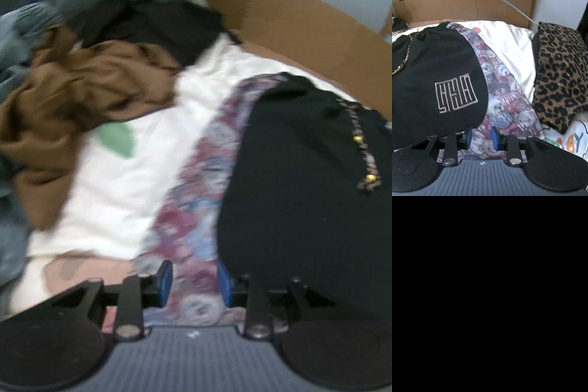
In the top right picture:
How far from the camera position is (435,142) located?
0.251 feet

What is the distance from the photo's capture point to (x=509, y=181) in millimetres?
42

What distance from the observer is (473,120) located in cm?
21.6

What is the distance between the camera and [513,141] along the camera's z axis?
0.085 meters

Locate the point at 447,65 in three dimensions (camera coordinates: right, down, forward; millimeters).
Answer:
(-111, -85, 269)

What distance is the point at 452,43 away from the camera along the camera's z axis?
30.3cm

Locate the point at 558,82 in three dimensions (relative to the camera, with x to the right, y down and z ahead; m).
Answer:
(0.160, -0.036, 0.224)

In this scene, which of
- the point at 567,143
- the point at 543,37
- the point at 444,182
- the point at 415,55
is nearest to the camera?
the point at 444,182

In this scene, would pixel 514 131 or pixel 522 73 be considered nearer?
pixel 514 131

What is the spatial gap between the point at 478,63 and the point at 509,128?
173 mm

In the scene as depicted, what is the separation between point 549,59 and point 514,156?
23.4cm

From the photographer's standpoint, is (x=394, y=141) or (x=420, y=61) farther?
(x=420, y=61)

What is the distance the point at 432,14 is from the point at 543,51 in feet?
2.069

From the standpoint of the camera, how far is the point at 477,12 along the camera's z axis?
40.7 centimetres

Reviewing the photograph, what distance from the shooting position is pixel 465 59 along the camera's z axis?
280 mm

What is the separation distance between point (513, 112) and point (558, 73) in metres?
0.140

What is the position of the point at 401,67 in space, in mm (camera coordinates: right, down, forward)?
(-275, -101, 263)

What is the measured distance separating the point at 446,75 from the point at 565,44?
0.324 metres

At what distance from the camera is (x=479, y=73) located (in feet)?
0.862

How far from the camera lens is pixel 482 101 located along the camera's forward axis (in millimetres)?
232

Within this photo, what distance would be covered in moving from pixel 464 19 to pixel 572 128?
24.28 inches

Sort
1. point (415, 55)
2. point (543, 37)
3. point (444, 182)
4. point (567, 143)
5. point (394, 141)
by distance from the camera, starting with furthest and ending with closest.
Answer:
point (415, 55) → point (543, 37) → point (567, 143) → point (394, 141) → point (444, 182)

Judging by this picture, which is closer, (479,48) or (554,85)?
(554,85)
